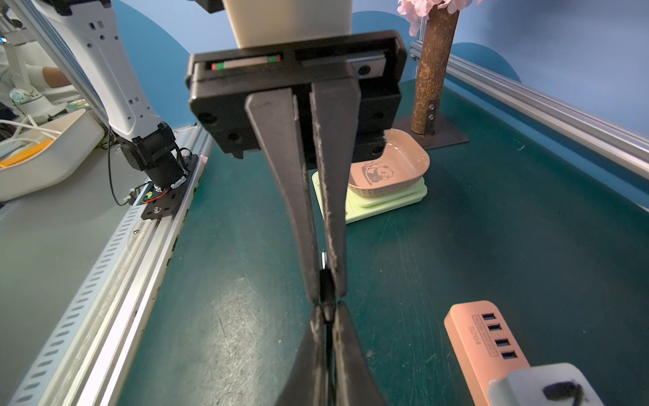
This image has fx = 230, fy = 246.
wrist-cam fingertip alignment to the white charger block near (517,389): 135 millimetres to the right, 101 millimetres down
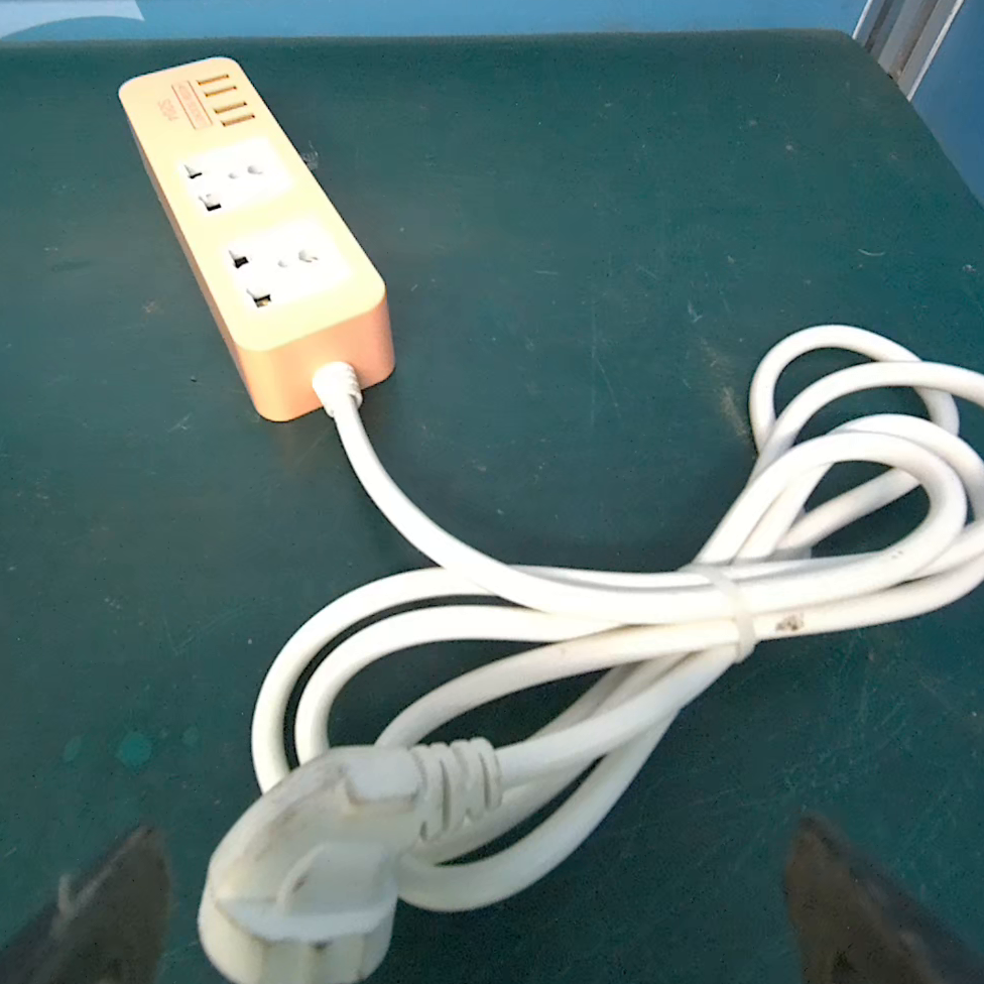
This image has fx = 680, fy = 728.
wrist-cam fingertip alignment to the charger block near (290,281): 57 millimetres to the left, 46 millimetres up
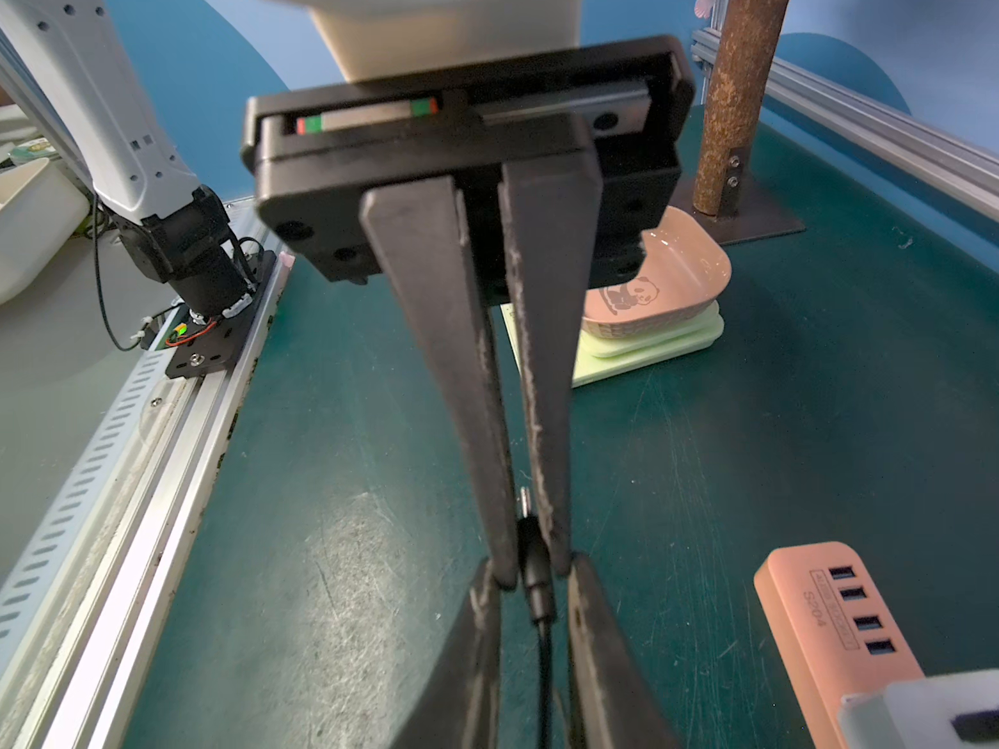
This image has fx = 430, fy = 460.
wrist-cam fingertip alignment to the white charger block near (898,718): 135 millimetres to the right, 96 millimetres down
